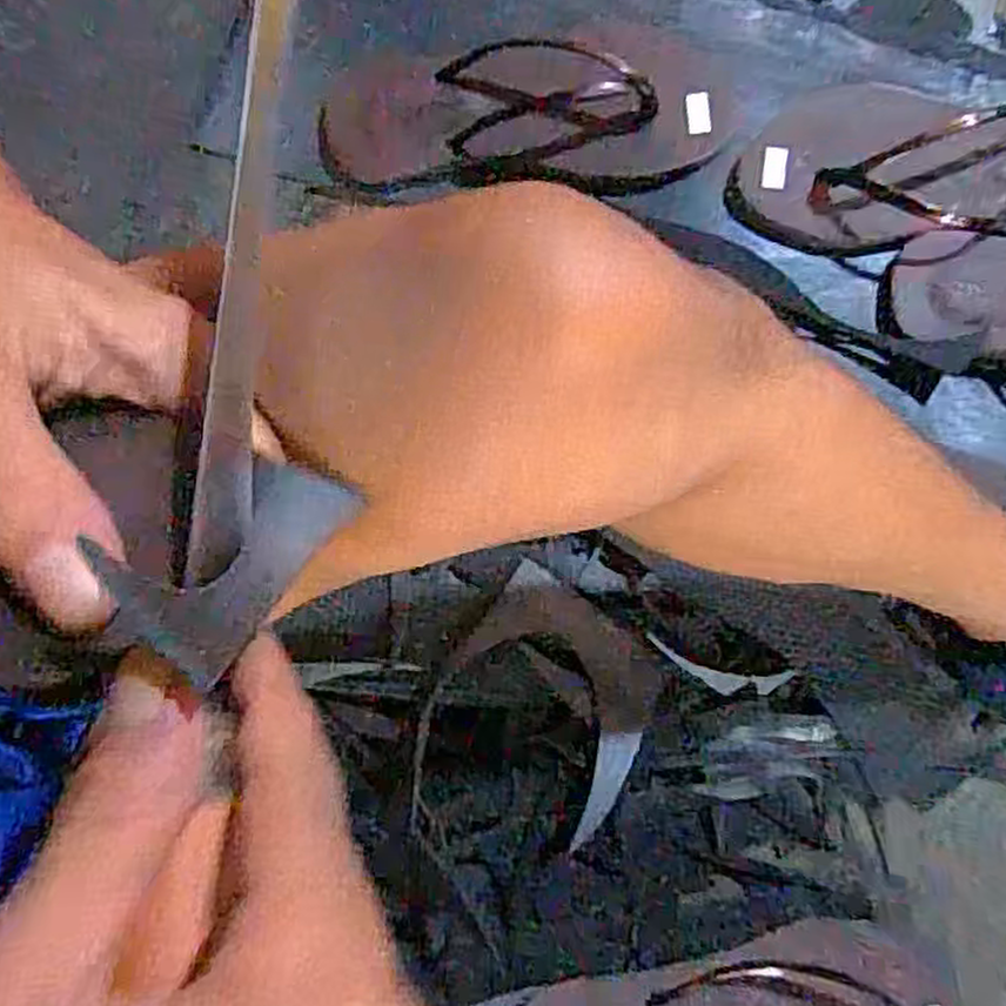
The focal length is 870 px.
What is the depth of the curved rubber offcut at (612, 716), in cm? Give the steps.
Edge pixels: (540, 565), (416, 827)
Actual size ≈ 15.7 cm
Apparent size = √((540 − 416)² + (827 − 565)²) = 290 px
Depth = focal length × actual size / apparent size = 870 × 15.7 / 290 = 47.1 cm
